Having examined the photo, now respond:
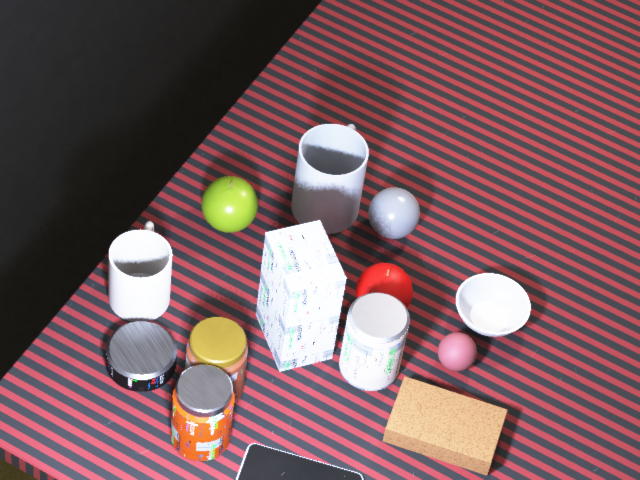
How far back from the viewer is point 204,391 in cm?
208.2

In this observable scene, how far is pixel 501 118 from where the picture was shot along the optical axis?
2.54 metres

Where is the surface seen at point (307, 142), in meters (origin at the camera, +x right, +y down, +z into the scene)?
(-0.016, -0.125, 2.346)

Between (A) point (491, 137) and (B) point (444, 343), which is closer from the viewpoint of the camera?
(B) point (444, 343)

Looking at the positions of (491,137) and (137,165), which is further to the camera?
(137,165)

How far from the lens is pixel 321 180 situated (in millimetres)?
2300

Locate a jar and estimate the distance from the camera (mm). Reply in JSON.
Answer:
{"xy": [202, 412], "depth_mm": 2067}

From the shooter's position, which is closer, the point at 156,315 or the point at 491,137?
the point at 156,315

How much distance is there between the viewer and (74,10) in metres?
2.45

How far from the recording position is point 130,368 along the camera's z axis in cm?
218.0

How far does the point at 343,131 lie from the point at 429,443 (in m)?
0.43

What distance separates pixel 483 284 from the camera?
2.33 meters

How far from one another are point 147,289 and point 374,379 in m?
0.29

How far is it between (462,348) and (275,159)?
15.73 inches

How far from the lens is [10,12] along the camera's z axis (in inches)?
90.03

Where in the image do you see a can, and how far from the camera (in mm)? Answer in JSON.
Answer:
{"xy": [374, 341], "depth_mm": 2150}

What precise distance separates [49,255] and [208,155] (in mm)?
437

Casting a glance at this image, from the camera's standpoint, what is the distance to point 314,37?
259.9 cm

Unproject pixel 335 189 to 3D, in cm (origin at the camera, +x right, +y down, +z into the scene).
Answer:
(2.0, -6.4, 231.0)
